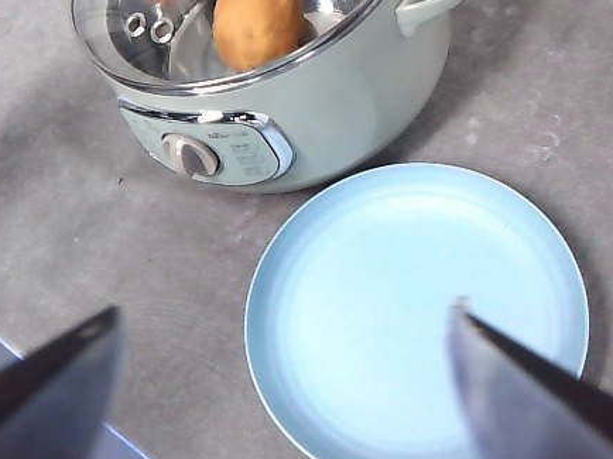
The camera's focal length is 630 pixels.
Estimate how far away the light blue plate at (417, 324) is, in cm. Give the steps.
Real size ≈ 20.1 cm
Edge pixels: (294, 444), (526, 199)
Apparent size = √((526 − 294)² + (444 − 199)²) = 337 px
Distance from the camera = focal length × real size / apparent size = 630 × 20.1 / 337 = 37.6 cm
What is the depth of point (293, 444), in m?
0.386
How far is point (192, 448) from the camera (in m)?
0.405
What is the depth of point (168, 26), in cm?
50.0
